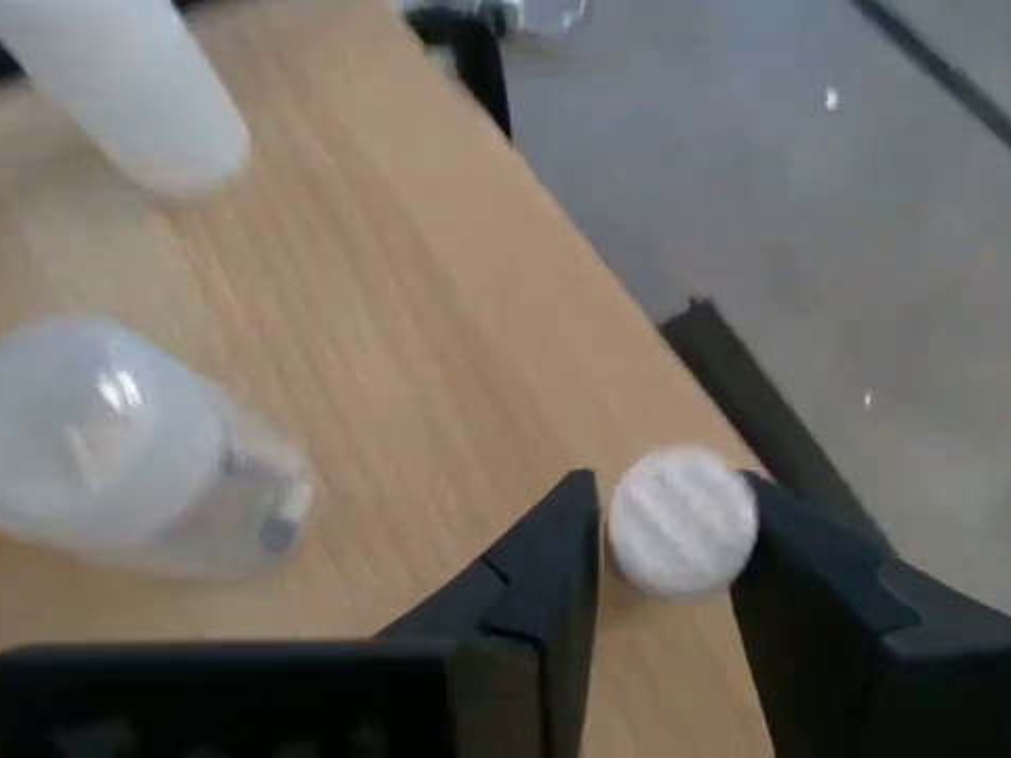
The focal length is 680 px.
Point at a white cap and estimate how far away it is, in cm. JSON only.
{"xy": [683, 527], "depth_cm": 8.4}
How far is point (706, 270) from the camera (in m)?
1.341
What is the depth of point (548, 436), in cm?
16.1
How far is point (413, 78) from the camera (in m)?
0.196
